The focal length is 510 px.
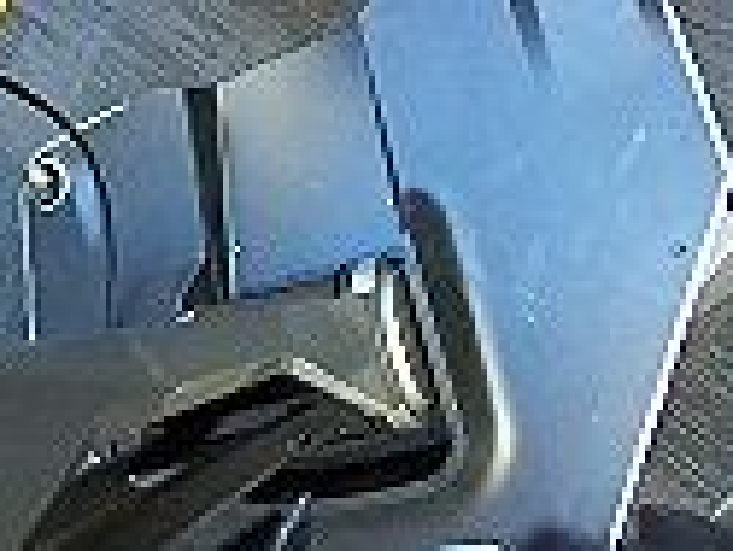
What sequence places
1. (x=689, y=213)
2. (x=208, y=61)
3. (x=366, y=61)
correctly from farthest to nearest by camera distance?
(x=208, y=61) > (x=366, y=61) > (x=689, y=213)

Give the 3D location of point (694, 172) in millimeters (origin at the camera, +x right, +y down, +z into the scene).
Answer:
(236, -74, 357)

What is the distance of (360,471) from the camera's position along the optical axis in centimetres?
40.9

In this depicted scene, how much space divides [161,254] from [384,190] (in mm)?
228

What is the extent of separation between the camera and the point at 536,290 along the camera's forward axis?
38.4 centimetres

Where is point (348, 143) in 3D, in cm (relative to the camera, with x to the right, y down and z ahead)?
(-1.6, -12.5, 48.8)

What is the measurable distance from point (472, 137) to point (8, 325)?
0.96 metres

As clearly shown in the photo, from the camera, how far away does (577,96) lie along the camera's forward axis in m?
0.39

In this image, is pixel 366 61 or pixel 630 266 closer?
pixel 630 266

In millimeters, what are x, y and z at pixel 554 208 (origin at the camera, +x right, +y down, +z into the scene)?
(144, -52, 387)

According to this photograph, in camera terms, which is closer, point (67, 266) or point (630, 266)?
point (630, 266)

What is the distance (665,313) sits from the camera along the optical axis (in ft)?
1.16

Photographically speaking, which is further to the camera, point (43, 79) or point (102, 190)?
point (43, 79)

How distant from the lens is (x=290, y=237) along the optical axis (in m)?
0.49

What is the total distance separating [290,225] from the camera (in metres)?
0.49

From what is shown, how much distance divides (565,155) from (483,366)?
0.572 ft

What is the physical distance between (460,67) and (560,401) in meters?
0.28

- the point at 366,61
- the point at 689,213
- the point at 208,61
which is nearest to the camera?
the point at 689,213

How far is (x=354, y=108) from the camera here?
0.49 meters

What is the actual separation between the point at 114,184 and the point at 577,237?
45.4 cm

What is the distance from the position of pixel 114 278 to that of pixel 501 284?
0.38 metres

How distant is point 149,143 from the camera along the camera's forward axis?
53.1cm

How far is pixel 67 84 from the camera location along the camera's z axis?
0.91 m
